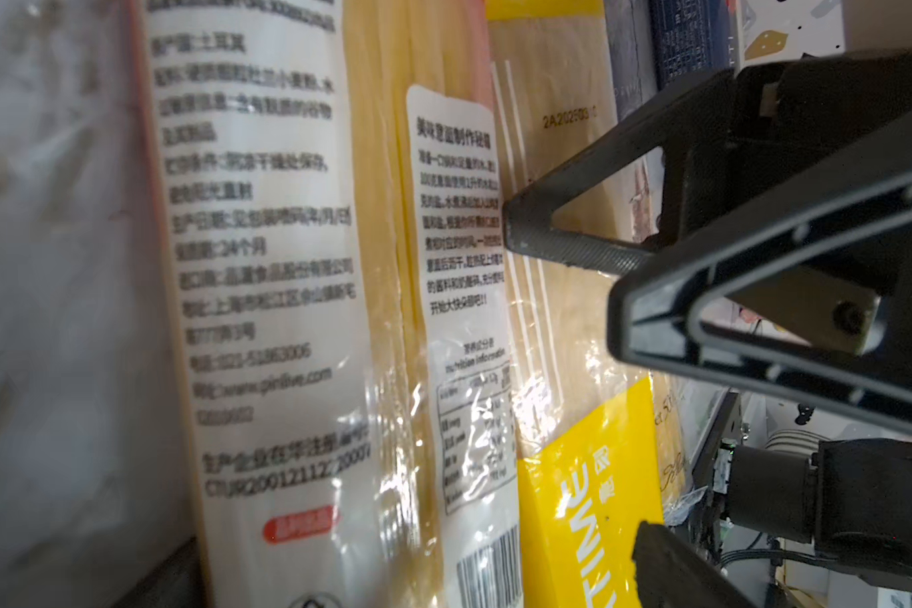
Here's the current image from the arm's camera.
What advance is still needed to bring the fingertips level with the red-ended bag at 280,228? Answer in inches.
0.7 inches

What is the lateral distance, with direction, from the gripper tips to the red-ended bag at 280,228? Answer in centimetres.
Left by 2.5 centimetres

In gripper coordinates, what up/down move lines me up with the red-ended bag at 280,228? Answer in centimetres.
Up by 6.2 centimetres

